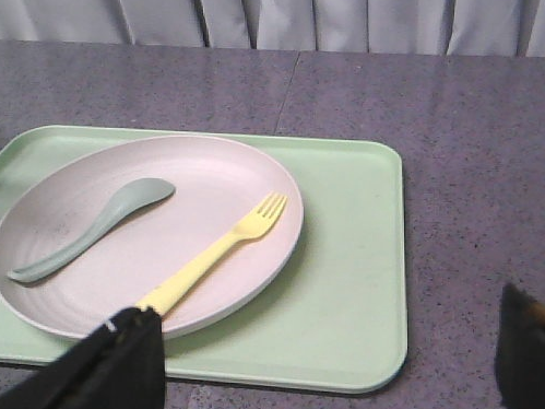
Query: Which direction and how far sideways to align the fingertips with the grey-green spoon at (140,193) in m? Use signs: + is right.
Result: -0.151
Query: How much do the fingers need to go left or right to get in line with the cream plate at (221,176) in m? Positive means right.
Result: -0.090
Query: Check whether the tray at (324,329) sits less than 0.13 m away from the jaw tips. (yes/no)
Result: no
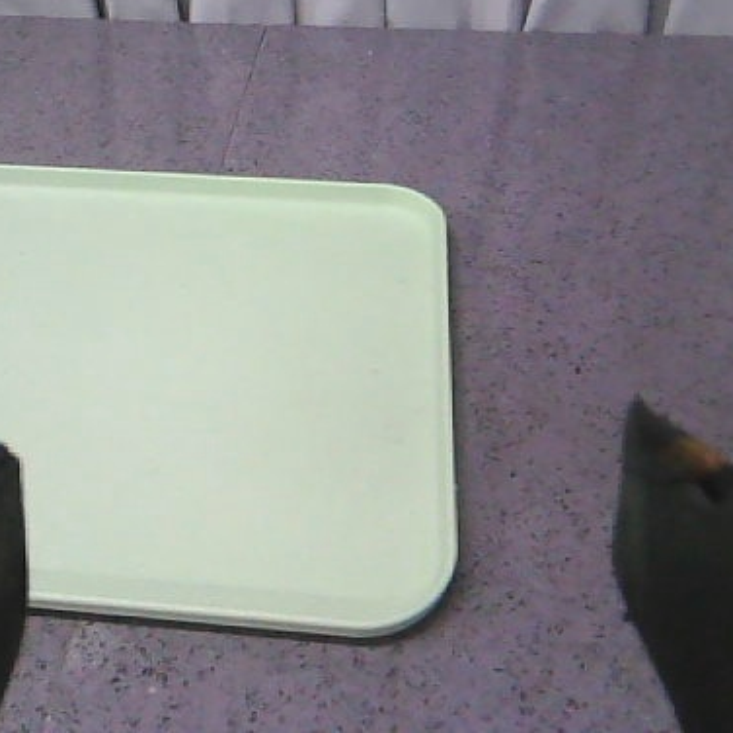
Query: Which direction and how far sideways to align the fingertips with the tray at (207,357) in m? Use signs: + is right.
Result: -0.044
